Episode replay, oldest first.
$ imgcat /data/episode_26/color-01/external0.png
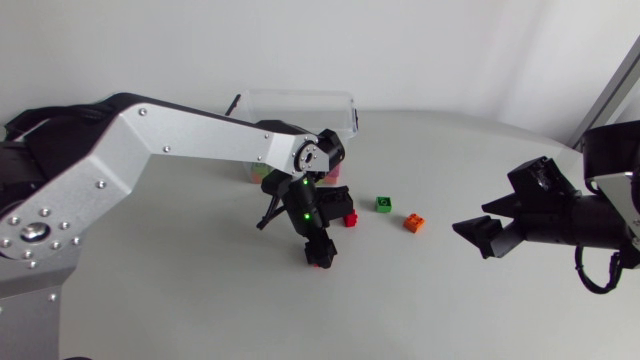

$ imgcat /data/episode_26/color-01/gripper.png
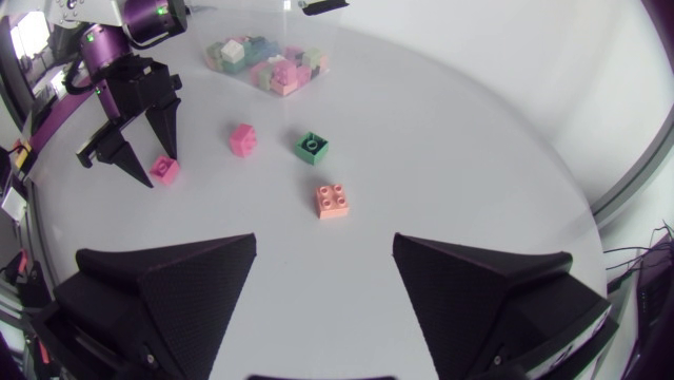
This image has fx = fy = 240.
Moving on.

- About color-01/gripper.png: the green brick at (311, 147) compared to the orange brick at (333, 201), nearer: The orange brick
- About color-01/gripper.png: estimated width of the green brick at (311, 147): 3.8 centimetres
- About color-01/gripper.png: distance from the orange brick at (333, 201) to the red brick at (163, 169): 22.3 centimetres
